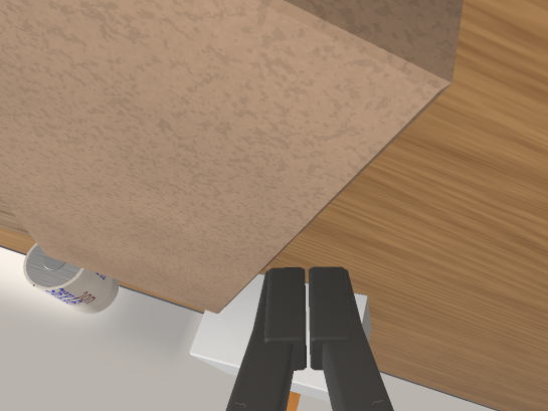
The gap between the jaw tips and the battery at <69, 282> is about 7 in.
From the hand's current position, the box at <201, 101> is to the left.
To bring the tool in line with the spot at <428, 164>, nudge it right.
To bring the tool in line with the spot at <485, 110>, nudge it right.
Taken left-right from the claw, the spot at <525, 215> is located 2 in to the right.
